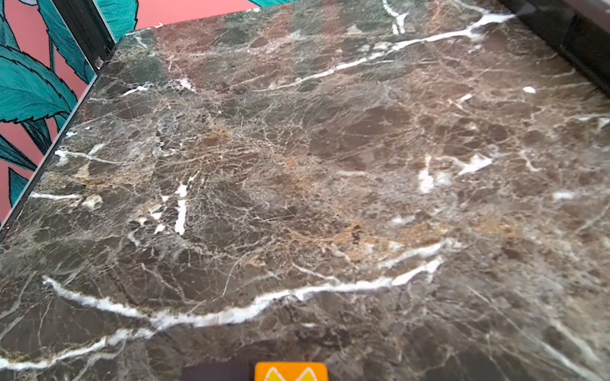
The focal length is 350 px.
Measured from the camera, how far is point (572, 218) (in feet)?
0.613

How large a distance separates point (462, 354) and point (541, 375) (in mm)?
27

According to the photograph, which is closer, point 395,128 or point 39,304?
point 39,304

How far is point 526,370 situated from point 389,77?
194 mm

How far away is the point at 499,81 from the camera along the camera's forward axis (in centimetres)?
25.5

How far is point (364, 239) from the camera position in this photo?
0.625ft

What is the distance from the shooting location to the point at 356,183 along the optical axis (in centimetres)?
21.5

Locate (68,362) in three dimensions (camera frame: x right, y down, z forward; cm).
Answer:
(-12.1, 8.3, 16.1)

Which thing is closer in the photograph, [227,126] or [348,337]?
[348,337]

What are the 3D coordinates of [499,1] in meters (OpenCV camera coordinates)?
(0.155, -0.144, 0.315)

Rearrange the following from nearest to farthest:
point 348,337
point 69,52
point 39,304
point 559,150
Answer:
point 348,337 → point 39,304 → point 559,150 → point 69,52

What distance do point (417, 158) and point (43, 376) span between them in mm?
233

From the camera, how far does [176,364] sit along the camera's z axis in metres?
0.158

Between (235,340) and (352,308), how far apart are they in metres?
0.058

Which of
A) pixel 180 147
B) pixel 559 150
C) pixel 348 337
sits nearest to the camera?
pixel 348 337

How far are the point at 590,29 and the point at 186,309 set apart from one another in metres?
0.281

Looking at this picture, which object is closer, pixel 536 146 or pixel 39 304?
pixel 39 304

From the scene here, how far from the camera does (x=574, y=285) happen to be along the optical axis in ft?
0.547

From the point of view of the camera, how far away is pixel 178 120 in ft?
0.896

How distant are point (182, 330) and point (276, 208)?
8.2 cm

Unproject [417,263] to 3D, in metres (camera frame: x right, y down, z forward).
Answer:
(0.053, 0.034, 0.179)

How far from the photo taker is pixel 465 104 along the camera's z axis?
246mm

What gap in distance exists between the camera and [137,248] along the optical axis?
0.201 metres
